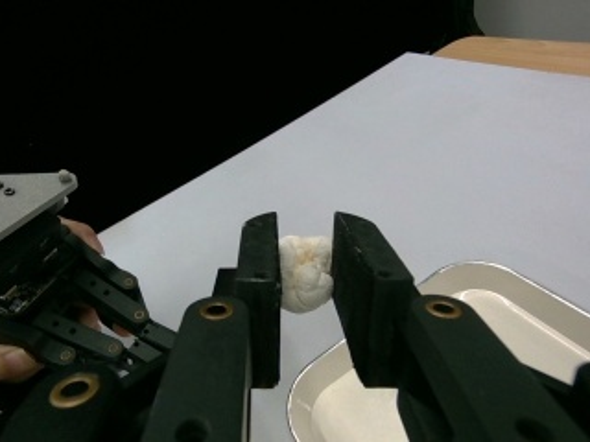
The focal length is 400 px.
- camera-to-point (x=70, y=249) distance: 0.22 m
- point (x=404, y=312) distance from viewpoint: 0.08 m
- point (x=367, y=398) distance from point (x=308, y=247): 0.14 m
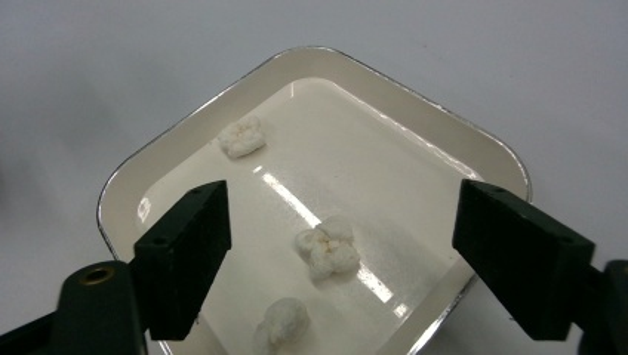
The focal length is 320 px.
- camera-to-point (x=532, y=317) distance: 0.07 m
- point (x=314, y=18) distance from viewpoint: 0.24 m
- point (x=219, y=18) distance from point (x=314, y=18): 0.08 m
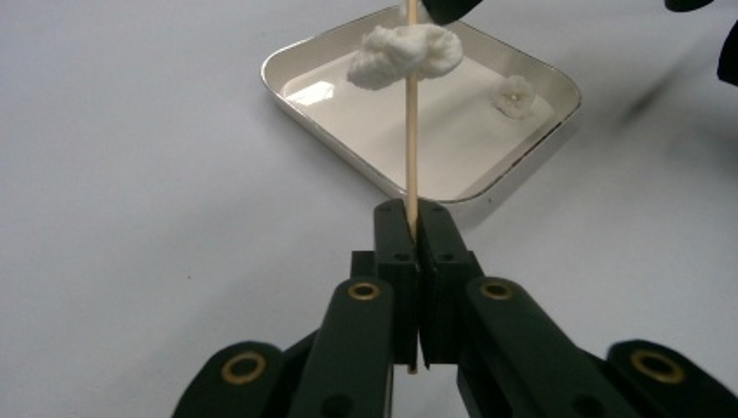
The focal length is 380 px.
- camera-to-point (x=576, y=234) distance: 0.18 m
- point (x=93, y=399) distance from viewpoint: 0.12 m
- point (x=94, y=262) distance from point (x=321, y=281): 0.09 m
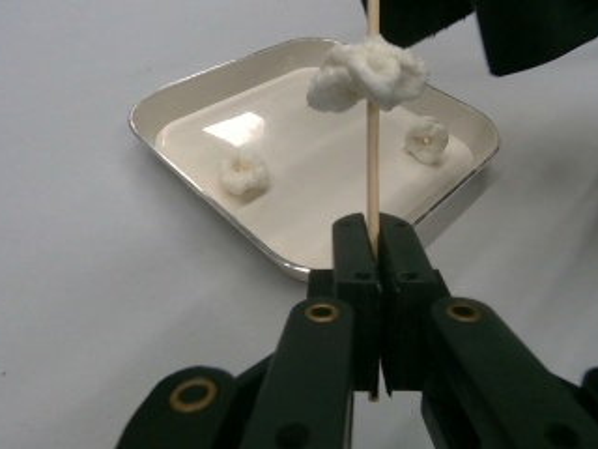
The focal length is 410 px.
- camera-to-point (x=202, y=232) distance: 0.18 m
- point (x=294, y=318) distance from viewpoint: 0.07 m
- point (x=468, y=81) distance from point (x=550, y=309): 0.18 m
